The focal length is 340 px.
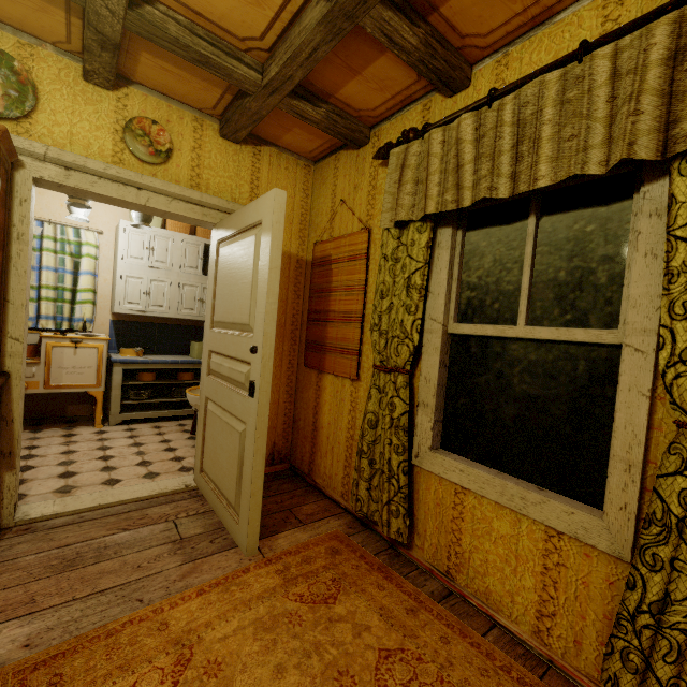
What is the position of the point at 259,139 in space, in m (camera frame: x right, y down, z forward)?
(-0.71, -1.72, 2.88)

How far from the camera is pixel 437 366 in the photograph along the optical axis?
203 centimetres

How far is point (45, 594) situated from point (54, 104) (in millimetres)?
2708

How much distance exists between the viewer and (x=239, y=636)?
1486mm

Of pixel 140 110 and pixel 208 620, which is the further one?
pixel 140 110

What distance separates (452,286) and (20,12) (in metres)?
2.79

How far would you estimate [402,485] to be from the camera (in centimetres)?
207

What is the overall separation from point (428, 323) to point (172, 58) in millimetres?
2237

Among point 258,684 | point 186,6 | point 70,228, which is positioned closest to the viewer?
point 258,684

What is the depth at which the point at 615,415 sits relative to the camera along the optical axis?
4.45 feet

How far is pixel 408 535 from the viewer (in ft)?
7.02

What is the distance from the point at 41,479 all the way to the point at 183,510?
4.17 ft

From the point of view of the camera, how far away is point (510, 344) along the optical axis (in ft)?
5.88

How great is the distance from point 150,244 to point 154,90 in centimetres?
224

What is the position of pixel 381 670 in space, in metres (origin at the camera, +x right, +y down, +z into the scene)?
(0.15, 1.32, 1.39)

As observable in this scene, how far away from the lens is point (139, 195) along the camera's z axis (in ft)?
7.76

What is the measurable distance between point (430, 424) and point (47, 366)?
4.04 m

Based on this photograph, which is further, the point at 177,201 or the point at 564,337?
the point at 177,201

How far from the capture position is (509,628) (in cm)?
164

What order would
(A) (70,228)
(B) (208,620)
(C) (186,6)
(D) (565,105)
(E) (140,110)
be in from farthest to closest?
(A) (70,228)
(E) (140,110)
(C) (186,6)
(B) (208,620)
(D) (565,105)

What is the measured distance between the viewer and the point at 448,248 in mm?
2008

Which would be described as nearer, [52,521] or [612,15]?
[612,15]

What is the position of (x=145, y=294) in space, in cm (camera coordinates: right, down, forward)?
(-248, -61, 430)
